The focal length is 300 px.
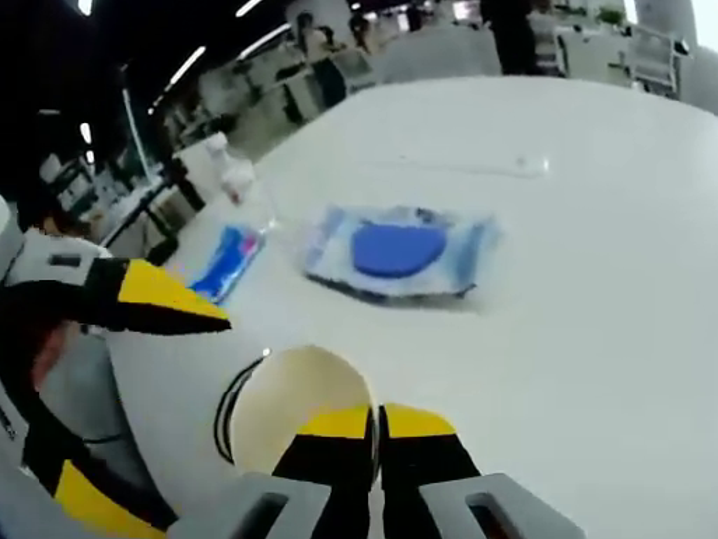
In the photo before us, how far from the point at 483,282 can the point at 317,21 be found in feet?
12.24

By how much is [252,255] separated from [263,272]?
0.172 feet

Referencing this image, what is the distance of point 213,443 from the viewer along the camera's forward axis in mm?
234

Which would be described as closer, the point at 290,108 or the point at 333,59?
the point at 333,59

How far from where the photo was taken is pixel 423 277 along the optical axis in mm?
275

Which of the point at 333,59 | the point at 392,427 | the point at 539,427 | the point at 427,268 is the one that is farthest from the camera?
the point at 333,59

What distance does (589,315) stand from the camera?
0.19m

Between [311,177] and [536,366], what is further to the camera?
[311,177]

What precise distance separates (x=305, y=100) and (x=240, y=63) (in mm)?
1483

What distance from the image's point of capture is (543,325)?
0.20 m

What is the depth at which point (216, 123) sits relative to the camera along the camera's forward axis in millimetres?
4232

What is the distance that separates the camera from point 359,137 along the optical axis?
62.0 cm

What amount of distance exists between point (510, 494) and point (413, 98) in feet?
2.85

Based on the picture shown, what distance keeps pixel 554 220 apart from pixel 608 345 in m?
0.15

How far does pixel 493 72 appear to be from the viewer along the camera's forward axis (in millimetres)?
772

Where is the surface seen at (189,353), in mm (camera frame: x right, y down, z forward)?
(-226, 111, 336)

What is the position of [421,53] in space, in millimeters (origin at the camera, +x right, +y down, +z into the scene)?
(227, -801, 869)

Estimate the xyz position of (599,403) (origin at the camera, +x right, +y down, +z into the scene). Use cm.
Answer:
(17.1, 9.6, 14.2)

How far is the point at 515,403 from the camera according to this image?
17.4cm

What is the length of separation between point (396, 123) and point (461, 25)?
71.38 inches

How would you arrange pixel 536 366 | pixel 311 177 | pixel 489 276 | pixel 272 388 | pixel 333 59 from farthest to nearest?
pixel 333 59, pixel 311 177, pixel 489 276, pixel 536 366, pixel 272 388

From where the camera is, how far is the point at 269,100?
13.204 feet

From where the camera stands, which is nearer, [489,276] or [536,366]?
[536,366]
